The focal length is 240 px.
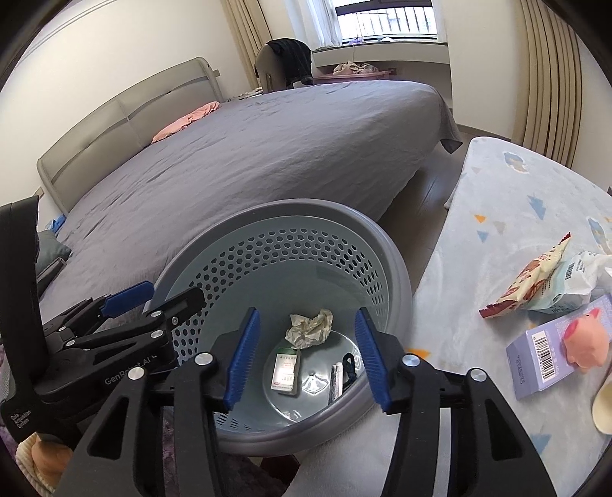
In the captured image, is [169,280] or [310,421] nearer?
[310,421]

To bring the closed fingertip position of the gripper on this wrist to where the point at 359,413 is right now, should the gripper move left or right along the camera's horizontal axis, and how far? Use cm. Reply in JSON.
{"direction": "right", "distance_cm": 3.0}

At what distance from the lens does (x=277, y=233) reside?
0.30m

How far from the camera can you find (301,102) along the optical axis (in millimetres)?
691

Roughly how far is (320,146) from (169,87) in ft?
6.91

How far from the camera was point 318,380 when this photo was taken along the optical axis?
0.37 metres

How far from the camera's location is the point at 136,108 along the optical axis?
50.87 inches

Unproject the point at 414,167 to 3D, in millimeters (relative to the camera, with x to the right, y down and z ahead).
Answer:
(360, -316, 688)

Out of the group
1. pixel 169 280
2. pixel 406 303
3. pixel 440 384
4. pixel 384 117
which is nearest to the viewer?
pixel 440 384

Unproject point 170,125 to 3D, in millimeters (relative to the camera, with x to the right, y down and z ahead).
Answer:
(-1174, -1171, 1517)

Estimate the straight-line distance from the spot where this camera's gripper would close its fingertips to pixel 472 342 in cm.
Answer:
12.3

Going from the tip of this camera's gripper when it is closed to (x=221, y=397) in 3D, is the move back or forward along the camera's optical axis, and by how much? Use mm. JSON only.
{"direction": "back", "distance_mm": 68}

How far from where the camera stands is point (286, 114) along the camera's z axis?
0.59m

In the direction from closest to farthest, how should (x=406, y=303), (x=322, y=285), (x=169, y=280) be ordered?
(x=406, y=303) < (x=169, y=280) < (x=322, y=285)

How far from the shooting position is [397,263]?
175mm

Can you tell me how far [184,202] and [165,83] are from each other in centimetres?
212.0

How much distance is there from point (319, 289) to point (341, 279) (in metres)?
0.06

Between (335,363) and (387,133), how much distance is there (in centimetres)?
54.2

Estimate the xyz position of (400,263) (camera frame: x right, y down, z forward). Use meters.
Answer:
(0.073, 0.002, 0.175)

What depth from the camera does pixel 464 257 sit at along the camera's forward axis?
0.18 m

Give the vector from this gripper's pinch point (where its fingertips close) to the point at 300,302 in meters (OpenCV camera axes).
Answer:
(-0.014, 0.032, 0.258)

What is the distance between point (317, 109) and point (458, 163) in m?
1.03

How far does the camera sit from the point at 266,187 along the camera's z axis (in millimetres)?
354

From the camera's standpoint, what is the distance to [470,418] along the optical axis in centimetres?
4.7

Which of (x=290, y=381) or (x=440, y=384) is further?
(x=290, y=381)

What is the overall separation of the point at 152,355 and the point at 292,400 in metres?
0.33

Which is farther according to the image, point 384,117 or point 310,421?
point 384,117
